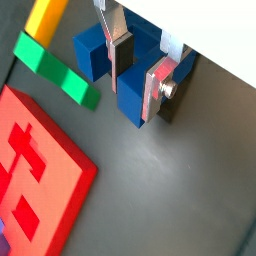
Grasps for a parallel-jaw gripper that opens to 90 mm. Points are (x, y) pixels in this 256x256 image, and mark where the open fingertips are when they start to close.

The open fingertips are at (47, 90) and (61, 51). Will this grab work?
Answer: Yes

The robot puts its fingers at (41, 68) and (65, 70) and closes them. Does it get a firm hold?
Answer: No

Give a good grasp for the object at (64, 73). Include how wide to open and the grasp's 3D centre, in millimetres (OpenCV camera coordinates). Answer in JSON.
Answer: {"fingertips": [[45, 87], [60, 50]], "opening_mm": 53, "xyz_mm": [-121, -75, 261]}

